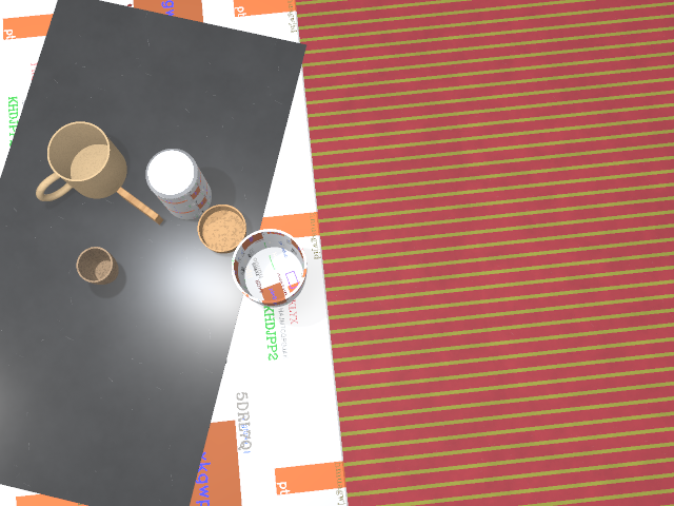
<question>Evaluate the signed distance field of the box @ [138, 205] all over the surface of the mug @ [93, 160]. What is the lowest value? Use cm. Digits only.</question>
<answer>1.1</answer>
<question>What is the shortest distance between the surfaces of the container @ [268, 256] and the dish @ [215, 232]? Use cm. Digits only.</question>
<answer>1.6</answer>
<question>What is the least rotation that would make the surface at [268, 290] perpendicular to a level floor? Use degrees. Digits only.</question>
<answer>90</answer>
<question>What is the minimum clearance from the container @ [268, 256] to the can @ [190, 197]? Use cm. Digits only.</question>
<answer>8.4</answer>
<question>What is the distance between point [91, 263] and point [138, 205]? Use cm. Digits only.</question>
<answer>10.1</answer>
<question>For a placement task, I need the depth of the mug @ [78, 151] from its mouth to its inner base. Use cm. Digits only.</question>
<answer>8.4</answer>
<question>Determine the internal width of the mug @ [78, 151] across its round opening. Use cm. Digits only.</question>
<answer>7.8</answer>
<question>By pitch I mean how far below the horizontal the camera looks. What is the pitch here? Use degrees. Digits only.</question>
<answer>79</answer>
